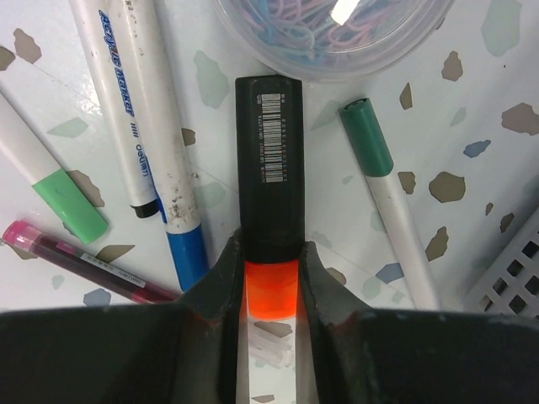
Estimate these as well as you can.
- length the green cap at (59, 191) please
Roughly is fine.
- Somewhere around 3 cm.
